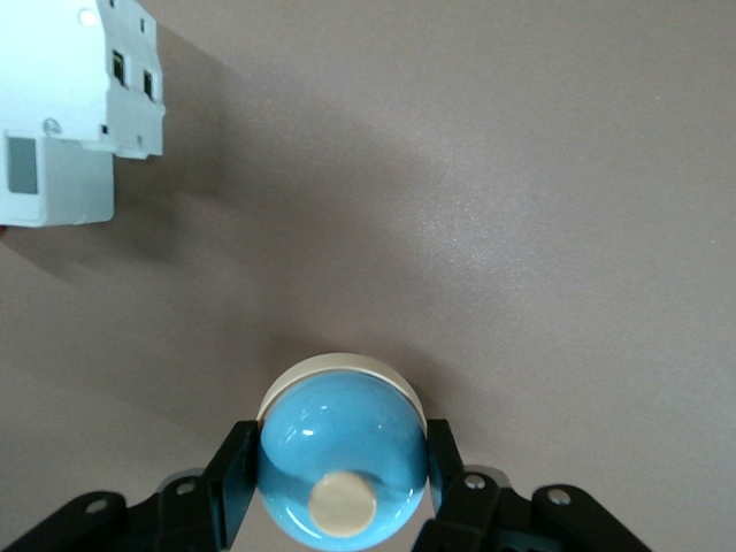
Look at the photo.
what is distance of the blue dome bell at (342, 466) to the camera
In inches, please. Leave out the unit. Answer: 5.2
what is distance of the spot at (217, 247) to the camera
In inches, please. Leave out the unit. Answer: 6.0
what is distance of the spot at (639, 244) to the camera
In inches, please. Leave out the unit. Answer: 6.3
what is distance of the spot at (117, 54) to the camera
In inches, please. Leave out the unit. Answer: 4.6
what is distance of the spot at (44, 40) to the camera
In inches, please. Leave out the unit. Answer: 4.3
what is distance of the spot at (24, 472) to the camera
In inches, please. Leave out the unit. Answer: 6.4
